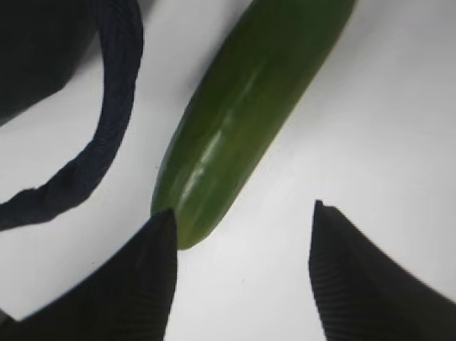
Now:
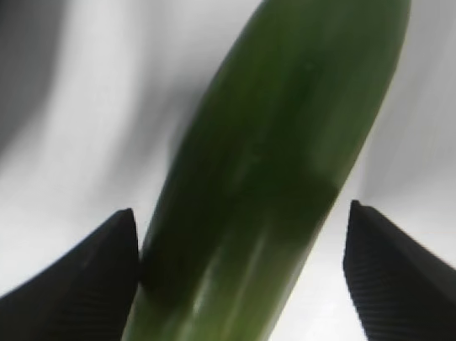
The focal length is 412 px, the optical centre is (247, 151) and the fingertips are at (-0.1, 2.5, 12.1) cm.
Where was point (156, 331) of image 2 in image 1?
[194, 141]
